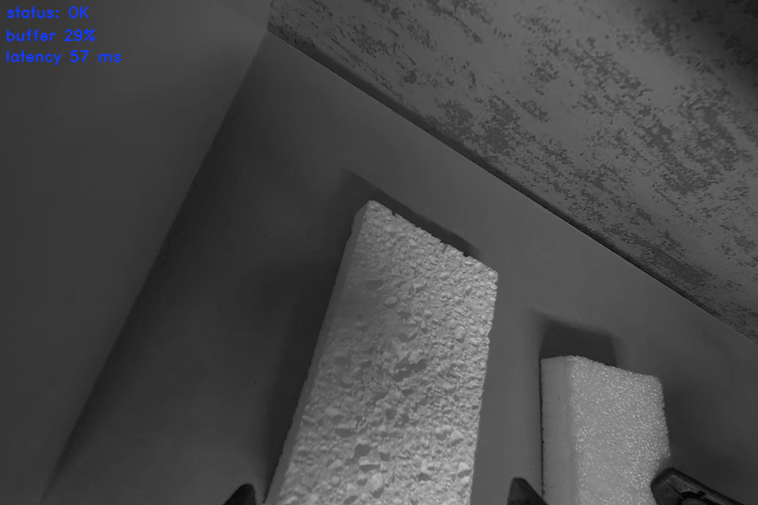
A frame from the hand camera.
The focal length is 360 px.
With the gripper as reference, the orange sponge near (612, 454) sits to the right.
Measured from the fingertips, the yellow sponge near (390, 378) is 5 centimeters away.
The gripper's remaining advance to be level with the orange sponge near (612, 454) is 7 centimeters.
